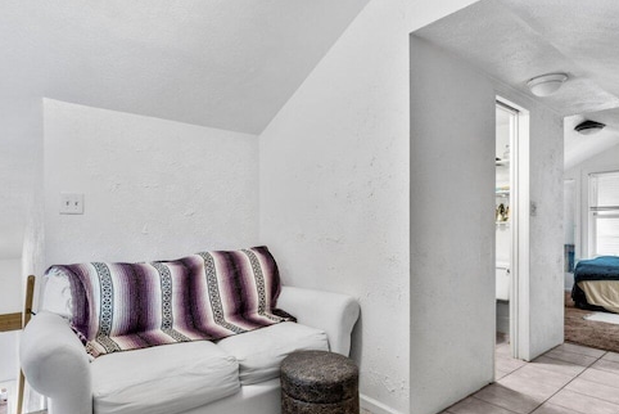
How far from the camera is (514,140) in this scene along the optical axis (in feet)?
10.1

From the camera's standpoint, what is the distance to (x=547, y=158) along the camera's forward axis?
3237 mm

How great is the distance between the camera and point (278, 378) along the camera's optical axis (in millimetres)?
1798

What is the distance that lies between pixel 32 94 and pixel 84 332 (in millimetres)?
1291

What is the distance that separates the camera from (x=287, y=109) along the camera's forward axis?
106 inches

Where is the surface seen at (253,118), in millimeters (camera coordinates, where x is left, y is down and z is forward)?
(414, -628, 2747)

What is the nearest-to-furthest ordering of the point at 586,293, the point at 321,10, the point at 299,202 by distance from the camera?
the point at 321,10 → the point at 299,202 → the point at 586,293

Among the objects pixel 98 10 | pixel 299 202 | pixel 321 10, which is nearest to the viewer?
pixel 98 10

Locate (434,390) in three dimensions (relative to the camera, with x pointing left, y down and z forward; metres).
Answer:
(-0.66, 0.99, 2.05)

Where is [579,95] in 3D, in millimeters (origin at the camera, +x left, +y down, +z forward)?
(-1875, -767, 2904)

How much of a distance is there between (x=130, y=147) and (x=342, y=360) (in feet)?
5.78

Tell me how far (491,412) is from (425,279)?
844mm

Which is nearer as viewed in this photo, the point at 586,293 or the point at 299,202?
the point at 299,202

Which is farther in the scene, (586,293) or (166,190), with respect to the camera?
(586,293)

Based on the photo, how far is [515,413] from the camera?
2109 millimetres

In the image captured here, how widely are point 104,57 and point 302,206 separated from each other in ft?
4.65

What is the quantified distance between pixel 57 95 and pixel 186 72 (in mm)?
720

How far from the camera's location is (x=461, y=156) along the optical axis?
7.52ft

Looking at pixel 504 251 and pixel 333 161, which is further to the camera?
pixel 504 251

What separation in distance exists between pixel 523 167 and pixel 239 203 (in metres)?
2.14

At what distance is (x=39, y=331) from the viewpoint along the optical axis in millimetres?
1348

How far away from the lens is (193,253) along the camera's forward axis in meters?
2.52

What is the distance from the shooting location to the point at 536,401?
7.44ft
